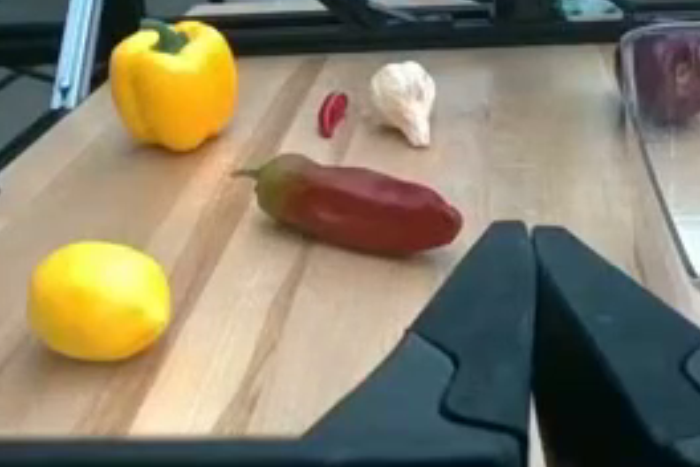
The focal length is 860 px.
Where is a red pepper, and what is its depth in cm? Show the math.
Pixel: (372, 213)
Edge pixels: (337, 245), (356, 168)
Apparent span = sqrt((356 - 337)^2 + (245 - 168)^2) = 79 px
Physical span ≈ 4.2 cm
Depth = focal length * physical span / apparent span = 860 * 4.2 / 79 = 45.7 cm
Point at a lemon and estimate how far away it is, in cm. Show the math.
Pixel: (99, 282)
Edge pixels: (30, 301), (168, 301)
Apparent span = 168 - 30 = 138 px
Physical span ≈ 5.6 cm
Depth = focal length * physical span / apparent span = 860 * 5.6 / 138 = 34.9 cm
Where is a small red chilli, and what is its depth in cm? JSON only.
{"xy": [335, 104], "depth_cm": 62.5}
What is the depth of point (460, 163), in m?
0.545
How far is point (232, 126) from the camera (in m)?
0.617
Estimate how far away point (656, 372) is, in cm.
6.9
